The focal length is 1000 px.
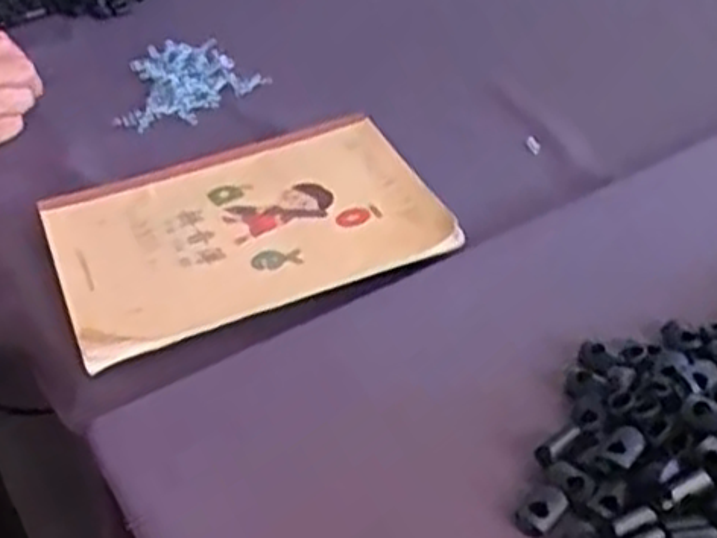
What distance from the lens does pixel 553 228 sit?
0.537m

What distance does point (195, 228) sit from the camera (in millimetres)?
569

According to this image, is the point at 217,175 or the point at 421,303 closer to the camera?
the point at 421,303

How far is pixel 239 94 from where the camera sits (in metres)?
0.716

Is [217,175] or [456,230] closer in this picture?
[456,230]

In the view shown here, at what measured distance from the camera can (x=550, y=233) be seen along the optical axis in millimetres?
536

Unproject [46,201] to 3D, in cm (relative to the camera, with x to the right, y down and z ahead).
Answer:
(-18.2, -4.0, 58.9)

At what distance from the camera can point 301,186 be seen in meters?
0.600

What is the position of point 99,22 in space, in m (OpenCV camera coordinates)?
(-0.205, -0.196, 0.799)

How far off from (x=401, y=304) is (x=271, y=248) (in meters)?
0.092

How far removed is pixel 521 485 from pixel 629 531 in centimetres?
4.7

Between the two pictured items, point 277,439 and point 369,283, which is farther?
point 369,283

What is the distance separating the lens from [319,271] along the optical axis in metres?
0.539

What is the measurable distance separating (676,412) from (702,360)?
0.121ft

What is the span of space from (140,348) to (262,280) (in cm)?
7.5

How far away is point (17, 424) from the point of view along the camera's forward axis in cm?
85.8

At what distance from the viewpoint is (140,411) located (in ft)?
1.513

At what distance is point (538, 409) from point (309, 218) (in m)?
0.198

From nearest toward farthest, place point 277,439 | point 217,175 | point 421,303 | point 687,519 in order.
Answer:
point 687,519 → point 277,439 → point 421,303 → point 217,175

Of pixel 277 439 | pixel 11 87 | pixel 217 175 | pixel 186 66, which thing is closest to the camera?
pixel 277 439

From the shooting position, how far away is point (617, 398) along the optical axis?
0.424 metres

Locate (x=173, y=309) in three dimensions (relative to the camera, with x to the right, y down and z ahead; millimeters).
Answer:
(-96, 21, 521)

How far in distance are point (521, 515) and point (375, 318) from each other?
138mm
